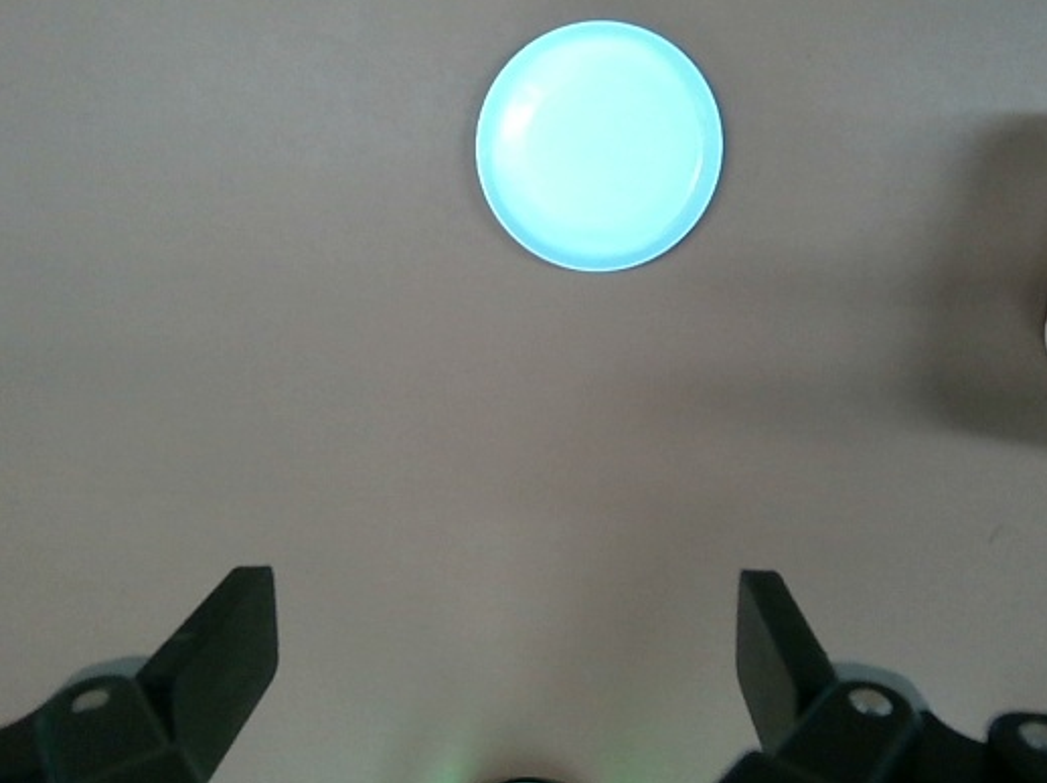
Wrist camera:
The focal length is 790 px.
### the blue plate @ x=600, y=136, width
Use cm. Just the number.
18.6

